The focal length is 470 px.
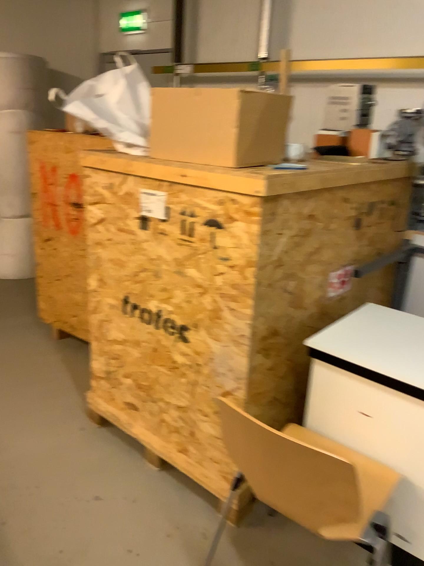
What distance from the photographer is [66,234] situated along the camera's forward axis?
9.61ft

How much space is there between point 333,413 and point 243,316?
528 millimetres

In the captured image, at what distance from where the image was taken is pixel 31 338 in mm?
3256

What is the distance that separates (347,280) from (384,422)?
32.3 inches

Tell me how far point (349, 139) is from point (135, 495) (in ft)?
6.45

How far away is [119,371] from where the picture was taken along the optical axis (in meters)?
2.20

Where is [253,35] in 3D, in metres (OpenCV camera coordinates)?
(0.34, -1.92, 3.74)

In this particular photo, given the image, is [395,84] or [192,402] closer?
[192,402]

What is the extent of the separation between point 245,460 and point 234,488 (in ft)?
1.90

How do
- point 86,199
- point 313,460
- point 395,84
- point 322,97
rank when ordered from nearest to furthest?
1. point 313,460
2. point 86,199
3. point 395,84
4. point 322,97

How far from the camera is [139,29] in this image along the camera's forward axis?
4500mm

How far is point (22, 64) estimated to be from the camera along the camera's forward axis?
13.9 feet

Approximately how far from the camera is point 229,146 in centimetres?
163

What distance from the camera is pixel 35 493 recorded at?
1.99m

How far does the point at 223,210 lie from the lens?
1.59 meters

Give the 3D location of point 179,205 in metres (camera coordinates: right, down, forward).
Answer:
(-0.12, -0.26, 1.72)

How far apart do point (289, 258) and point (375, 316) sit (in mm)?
540

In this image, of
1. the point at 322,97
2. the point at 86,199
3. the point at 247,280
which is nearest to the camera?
the point at 247,280

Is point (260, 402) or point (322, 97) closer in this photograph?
point (260, 402)

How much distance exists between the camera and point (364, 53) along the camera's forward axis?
323cm

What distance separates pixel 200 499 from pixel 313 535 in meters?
0.48

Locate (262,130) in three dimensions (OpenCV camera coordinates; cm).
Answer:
(19, -55, 176)

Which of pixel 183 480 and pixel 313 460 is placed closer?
pixel 313 460
